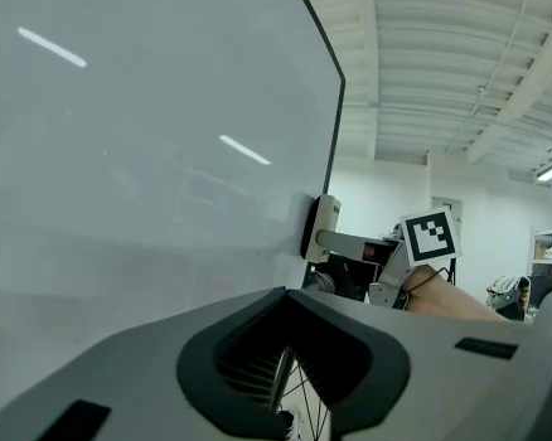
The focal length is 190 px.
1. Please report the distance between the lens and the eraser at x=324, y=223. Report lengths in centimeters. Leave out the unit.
31.1
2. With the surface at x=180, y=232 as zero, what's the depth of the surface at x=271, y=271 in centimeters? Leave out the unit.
12.2
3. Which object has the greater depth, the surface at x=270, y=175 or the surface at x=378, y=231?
surface at x=378, y=231
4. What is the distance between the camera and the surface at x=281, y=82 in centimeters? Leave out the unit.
21.6
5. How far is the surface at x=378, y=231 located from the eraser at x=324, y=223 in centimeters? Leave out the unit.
291.0
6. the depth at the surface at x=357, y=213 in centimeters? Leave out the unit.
296.2
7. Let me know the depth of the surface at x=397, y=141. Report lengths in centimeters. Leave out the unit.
254.1
